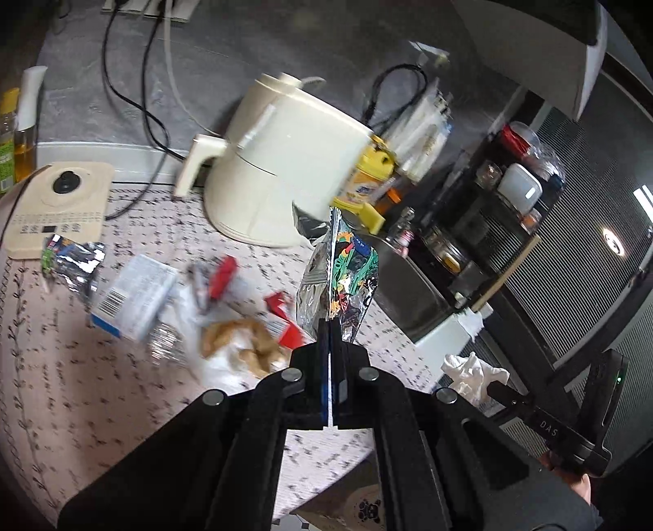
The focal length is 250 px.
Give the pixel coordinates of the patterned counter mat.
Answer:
[82, 388]

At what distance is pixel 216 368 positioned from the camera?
0.761 feet

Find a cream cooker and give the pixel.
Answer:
(61, 208)

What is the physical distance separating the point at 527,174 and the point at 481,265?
42.7 centimetres

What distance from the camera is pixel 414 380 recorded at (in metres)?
0.372

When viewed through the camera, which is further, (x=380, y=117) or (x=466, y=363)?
(x=380, y=117)

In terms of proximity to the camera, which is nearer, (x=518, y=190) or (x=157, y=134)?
(x=157, y=134)

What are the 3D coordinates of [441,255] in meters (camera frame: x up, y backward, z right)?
(0.021, -0.715, 0.355)

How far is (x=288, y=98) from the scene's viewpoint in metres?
0.263

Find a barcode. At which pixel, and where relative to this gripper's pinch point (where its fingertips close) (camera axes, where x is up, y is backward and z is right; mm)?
(112,303), offset (-7, -53, -217)

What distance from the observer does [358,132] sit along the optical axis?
33.0cm

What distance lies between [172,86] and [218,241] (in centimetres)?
31.0

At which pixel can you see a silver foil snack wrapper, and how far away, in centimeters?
(339, 278), 14.4 centimeters

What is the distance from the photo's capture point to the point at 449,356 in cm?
20.8

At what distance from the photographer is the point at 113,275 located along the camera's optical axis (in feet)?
0.733

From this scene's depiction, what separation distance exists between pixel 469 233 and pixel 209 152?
3.103 feet

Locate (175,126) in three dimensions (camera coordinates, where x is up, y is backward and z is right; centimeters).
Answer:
(26.3, -37.1, -29.2)

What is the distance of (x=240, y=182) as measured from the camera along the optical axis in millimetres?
332

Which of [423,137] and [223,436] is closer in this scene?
[223,436]

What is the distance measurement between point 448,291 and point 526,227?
0.329 meters

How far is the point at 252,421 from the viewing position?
0.186 ft
